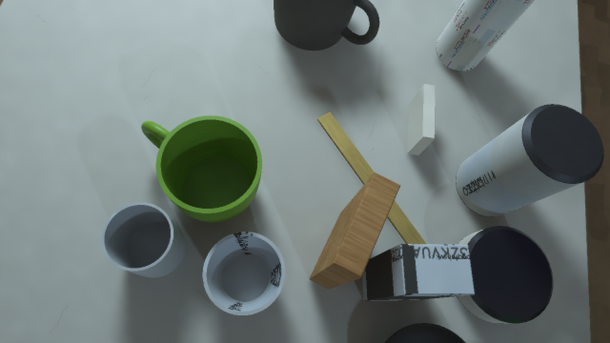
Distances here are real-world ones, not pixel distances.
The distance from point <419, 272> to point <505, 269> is 0.134 m.
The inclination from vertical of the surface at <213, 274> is 12°.
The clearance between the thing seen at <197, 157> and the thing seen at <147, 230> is 0.009 m.
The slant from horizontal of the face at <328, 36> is 85°.
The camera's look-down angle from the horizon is 70°.
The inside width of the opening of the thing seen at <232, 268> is 0.059 m.
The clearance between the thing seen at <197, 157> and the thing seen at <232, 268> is 0.015 m.
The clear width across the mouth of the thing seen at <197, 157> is 0.076 m.
